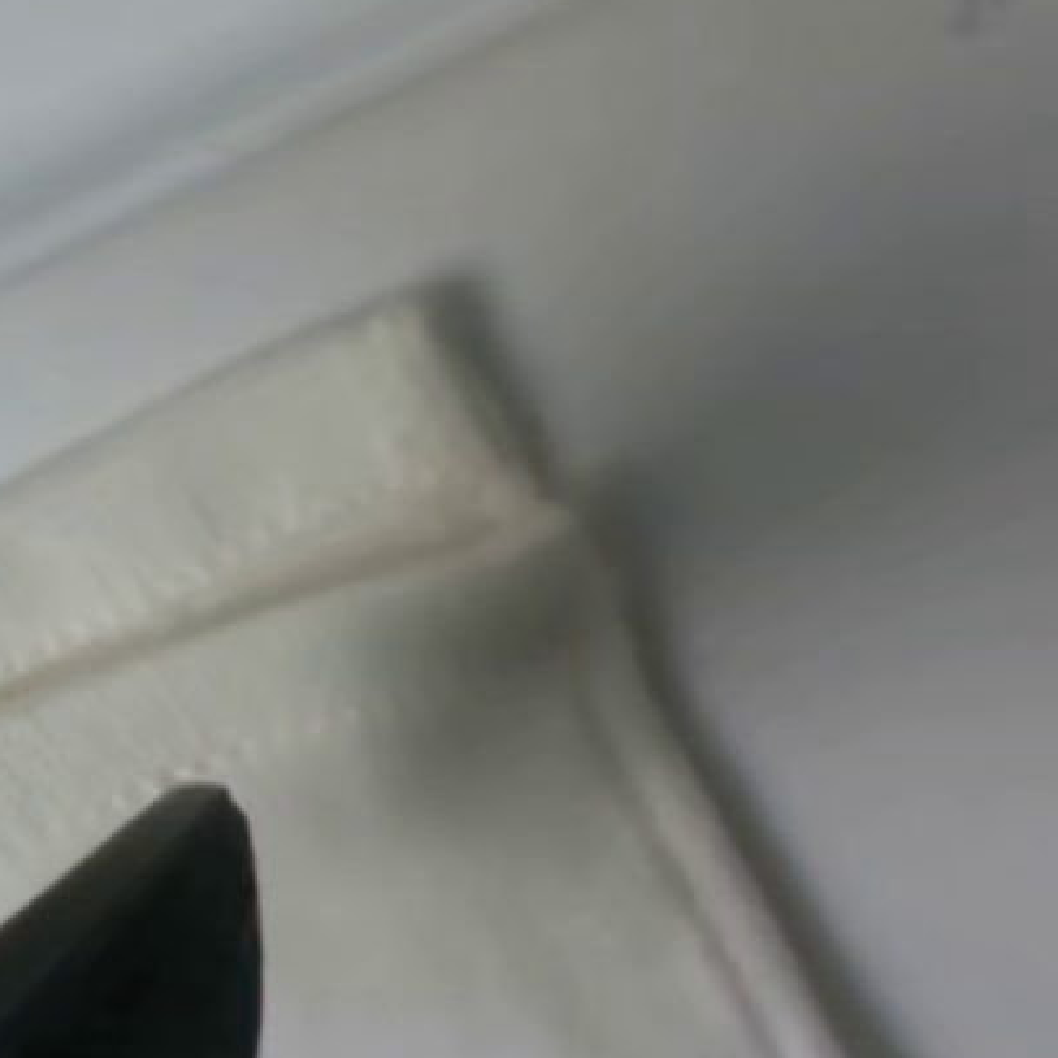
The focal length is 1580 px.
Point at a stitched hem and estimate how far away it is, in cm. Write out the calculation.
Position in the image: (256, 534)
Opposite edges: (137, 415), (205, 617)
Span in pixels = √((205 - 137)² + (617 - 415)²) = 213 px
Actual span ≈ 1.9 cm
Depth = focal length × actual span / span in pixels = 1580 × 1.9 / 213 = 14.1 cm
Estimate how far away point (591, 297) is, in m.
0.13
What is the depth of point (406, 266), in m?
0.13
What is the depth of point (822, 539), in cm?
14.2
